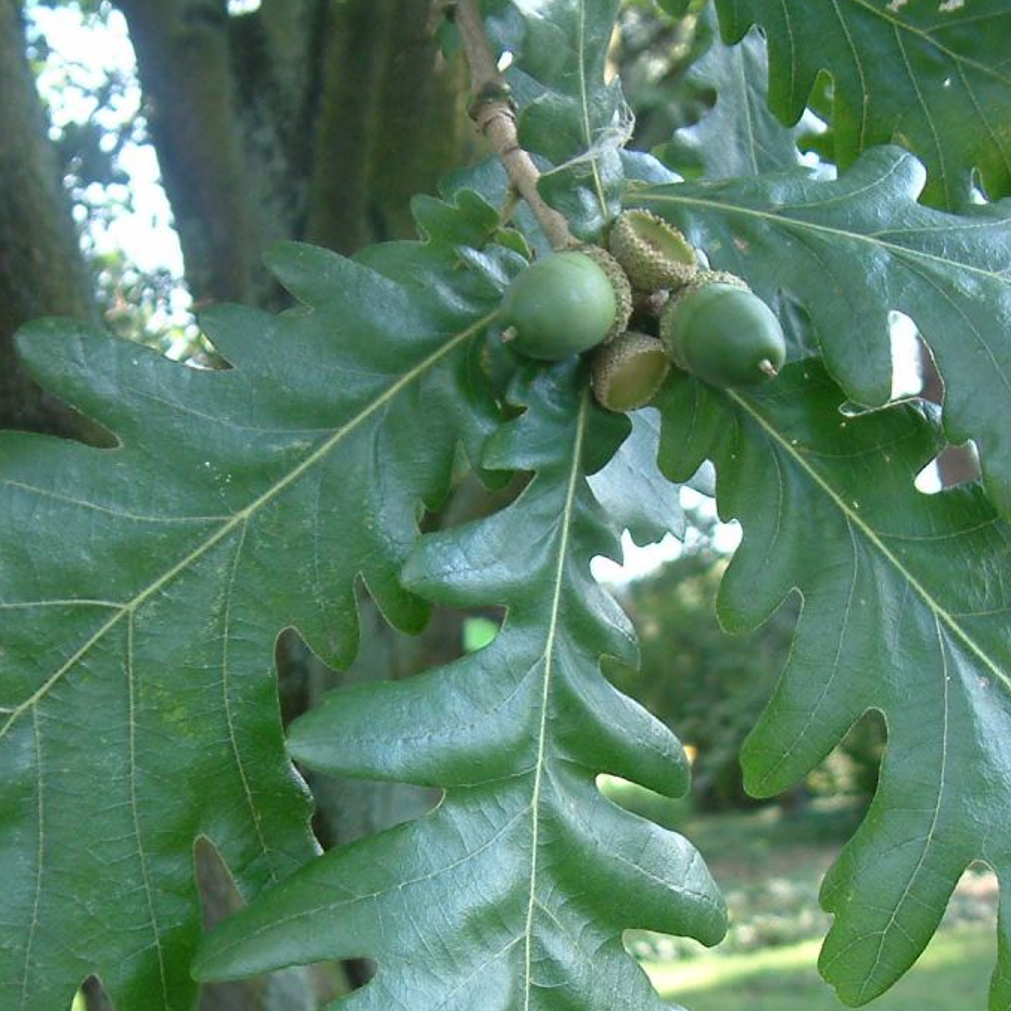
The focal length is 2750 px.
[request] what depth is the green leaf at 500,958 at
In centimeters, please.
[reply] 41.5 centimeters
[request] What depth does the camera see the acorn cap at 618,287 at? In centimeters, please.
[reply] 43.0 centimeters
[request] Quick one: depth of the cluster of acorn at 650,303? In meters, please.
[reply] 0.439 meters
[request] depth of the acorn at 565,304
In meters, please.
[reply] 0.416 meters
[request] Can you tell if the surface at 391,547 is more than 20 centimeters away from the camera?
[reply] Yes
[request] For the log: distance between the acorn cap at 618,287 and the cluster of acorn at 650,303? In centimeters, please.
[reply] 1.0 centimeters
